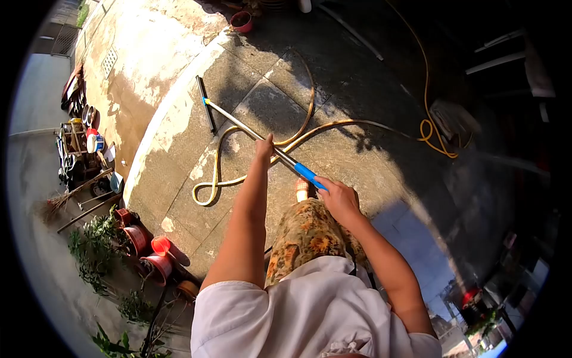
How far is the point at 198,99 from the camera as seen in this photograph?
1.268 m

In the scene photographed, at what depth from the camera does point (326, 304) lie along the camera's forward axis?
24.3cm

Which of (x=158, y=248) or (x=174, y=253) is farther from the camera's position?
(x=174, y=253)

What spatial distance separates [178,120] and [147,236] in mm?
1328

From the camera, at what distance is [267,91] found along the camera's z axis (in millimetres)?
1200

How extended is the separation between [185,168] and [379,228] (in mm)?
1715

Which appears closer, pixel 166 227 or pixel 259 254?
pixel 259 254

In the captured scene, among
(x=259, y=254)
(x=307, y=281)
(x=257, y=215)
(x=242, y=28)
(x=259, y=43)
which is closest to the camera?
(x=307, y=281)

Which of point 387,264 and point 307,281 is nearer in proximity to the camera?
point 307,281

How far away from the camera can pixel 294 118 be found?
1.223 meters

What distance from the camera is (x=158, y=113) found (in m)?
1.363

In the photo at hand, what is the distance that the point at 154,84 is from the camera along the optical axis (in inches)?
54.24

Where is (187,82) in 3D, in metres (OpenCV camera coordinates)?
(-0.833, -0.729, 1.257)

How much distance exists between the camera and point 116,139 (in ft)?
5.145

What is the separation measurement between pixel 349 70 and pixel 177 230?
2041mm

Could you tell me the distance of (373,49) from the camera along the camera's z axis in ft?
3.390

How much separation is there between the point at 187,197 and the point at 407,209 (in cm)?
189.6

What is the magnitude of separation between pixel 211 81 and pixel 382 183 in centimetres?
152.6

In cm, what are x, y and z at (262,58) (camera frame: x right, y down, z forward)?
(-17.3, -80.8, 115.8)

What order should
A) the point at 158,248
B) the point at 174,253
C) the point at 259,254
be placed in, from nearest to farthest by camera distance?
1. the point at 259,254
2. the point at 158,248
3. the point at 174,253

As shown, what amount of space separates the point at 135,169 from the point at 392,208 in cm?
250.5

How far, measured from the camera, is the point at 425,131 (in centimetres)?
110.3

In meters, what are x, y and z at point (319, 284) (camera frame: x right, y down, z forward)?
(0.057, 0.198, 0.266)
